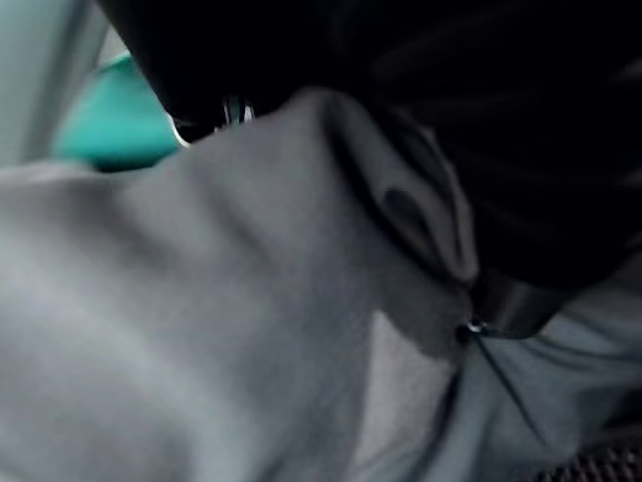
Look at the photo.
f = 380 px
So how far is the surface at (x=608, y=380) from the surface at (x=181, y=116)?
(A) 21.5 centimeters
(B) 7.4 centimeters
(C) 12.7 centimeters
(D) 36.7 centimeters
(C) 12.7 centimeters
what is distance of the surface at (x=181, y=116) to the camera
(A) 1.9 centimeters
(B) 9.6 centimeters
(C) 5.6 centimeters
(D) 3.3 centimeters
(B) 9.6 centimeters
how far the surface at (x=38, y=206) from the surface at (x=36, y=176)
1.0 centimeters
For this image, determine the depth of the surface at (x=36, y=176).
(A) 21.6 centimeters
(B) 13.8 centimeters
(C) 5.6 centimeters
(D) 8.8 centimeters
(D) 8.8 centimeters
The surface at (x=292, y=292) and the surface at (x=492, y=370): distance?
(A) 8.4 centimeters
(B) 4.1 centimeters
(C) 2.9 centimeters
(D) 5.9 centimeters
(D) 5.9 centimeters
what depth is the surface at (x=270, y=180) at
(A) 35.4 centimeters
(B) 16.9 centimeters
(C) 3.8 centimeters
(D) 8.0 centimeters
(D) 8.0 centimeters
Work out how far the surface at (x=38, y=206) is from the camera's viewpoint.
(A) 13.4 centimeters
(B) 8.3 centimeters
(B) 8.3 centimeters
